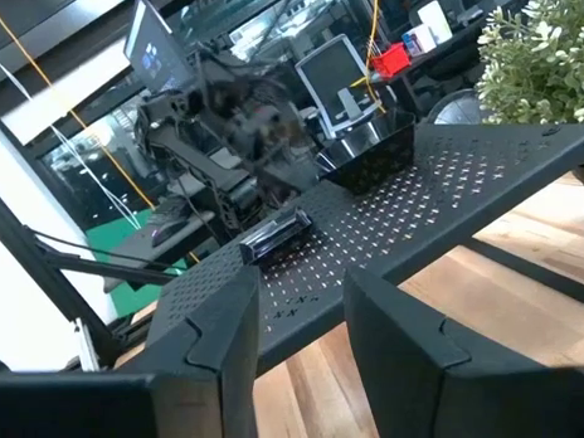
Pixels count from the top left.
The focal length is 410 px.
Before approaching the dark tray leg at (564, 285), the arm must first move 23.8 centimeters right and 12.1 centimeters down.
